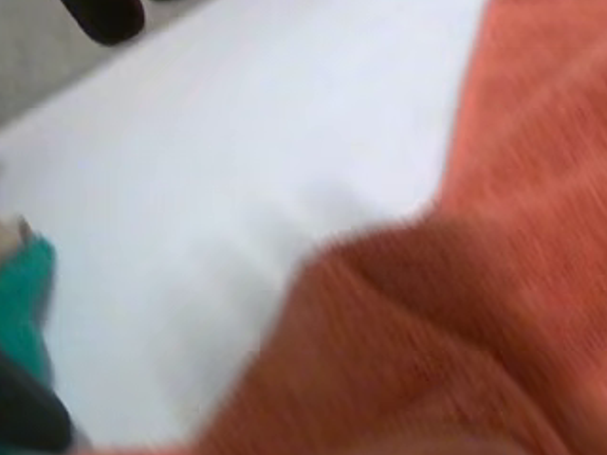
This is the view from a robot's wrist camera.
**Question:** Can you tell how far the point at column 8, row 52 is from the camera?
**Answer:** About 23.8 in

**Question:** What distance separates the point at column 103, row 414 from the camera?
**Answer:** About 11.3 in

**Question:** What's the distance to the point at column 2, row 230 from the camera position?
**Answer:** About 13.9 in

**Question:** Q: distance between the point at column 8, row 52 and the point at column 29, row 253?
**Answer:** About 12.2 in

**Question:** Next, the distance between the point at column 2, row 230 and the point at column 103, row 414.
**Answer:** About 4.4 in

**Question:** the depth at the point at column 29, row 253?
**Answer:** About 13.9 in

